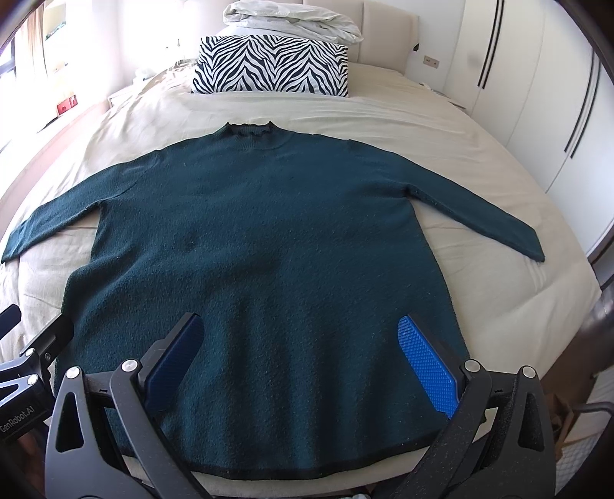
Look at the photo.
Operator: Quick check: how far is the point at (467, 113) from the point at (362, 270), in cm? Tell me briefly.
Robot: Straight-line distance, the point at (467, 113) to the point at (362, 270): 214.9cm.
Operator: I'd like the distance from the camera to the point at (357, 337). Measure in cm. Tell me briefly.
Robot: The point at (357, 337) sits 21.1cm from the camera.
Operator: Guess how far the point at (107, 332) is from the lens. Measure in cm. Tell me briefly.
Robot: The distance between the lens and the point at (107, 332) is 17.5cm.
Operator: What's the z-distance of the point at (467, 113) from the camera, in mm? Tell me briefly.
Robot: The point at (467, 113) has a depth from the camera of 1426mm.
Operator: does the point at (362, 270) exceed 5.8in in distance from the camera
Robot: yes
